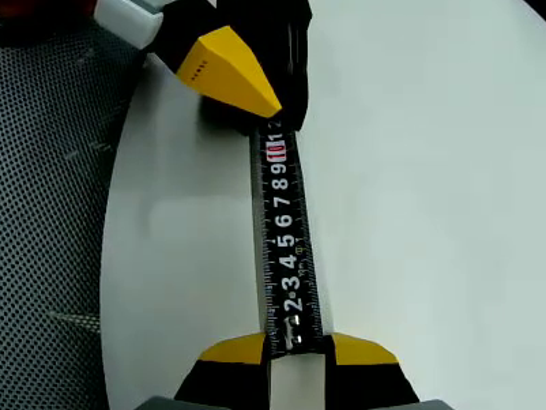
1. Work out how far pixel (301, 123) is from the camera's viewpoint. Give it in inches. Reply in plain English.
It's 6.2 inches away.
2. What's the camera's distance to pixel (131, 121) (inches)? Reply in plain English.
Its depth is about 7.2 inches.
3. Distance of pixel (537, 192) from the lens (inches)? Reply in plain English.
Maybe 5.4 inches.
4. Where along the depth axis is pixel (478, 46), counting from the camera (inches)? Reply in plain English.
Looks like 7.5 inches.
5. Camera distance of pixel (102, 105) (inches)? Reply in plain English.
I'd say 7.4 inches.
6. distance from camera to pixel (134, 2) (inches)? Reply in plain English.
Its depth is about 3.6 inches.
